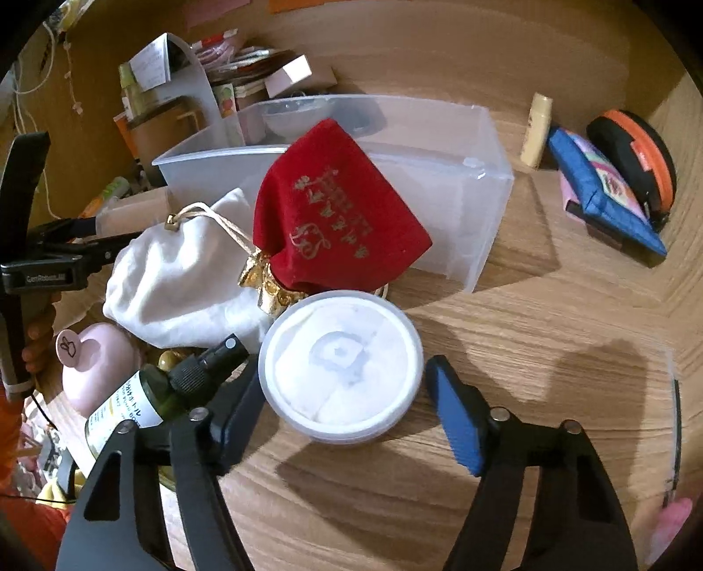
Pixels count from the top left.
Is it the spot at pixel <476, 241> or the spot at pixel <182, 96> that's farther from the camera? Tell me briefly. Probably the spot at pixel <182, 96>.
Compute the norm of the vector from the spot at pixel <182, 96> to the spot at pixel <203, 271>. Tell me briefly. Somewhere around 32.7 centimetres.
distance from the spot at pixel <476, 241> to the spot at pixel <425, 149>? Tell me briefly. Estimated: 16.4 centimetres.
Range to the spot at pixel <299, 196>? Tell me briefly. About 10.5 centimetres from the camera.
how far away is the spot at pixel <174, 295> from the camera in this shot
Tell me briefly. The depth is 11.5 centimetres.
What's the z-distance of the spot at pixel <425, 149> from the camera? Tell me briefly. Its depth is about 24.0 centimetres.
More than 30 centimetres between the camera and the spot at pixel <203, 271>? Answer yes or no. no
